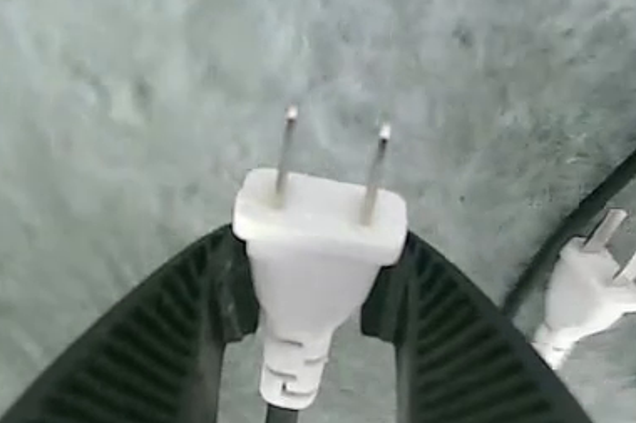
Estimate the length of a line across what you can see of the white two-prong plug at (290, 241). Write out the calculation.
Actual size: about 2.5 cm
Edges: (235, 208), (368, 288)
Apparent size = sqrt((368 - 235)^2 + (288 - 208)^2) = 155 px
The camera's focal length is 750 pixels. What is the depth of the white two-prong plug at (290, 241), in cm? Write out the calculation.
Depth = focal length * actual size / apparent size = 750 * 2.5 / 155 = 12.1 cm
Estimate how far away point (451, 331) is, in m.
0.10
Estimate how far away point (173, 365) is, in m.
0.10
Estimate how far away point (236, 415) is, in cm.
22.7
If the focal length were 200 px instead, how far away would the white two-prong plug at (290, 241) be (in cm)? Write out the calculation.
Depth = focal length * actual size / apparent size = 200 * 2.5 / 155 = 3.2 cm
